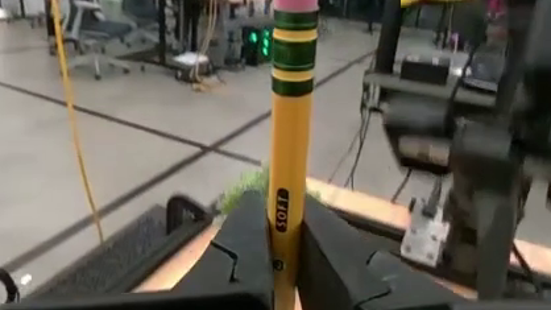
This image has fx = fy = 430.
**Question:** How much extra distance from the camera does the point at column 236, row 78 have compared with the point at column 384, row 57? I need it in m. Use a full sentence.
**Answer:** The depth of the point at column 236, row 78 exceeds that of the point at column 384, row 57 by 3.34 metres.

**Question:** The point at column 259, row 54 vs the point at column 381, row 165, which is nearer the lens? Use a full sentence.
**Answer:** Of the point at column 259, row 54 and the point at column 381, row 165, the one in front from the camera's view is the point at column 381, row 165.

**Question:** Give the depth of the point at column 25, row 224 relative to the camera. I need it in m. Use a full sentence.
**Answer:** Seen from the camera, the point at column 25, row 224 lies at a depth of 1.94 metres.

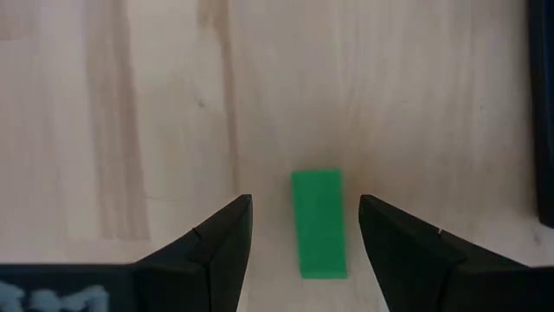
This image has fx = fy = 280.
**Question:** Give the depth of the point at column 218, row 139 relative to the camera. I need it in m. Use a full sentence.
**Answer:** Seen from the camera, the point at column 218, row 139 lies at a depth of 0.13 metres.

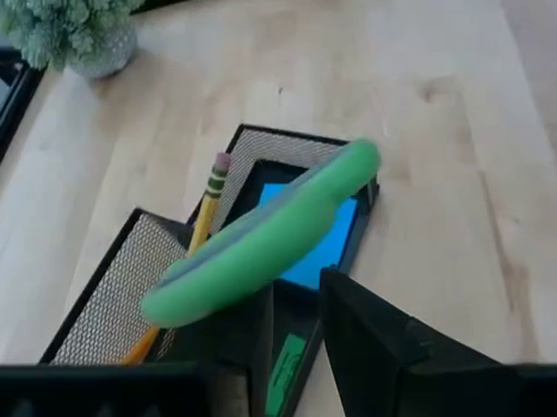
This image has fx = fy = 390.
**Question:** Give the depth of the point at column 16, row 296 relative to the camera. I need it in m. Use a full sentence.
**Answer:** Seen from the camera, the point at column 16, row 296 lies at a depth of 0.33 metres.

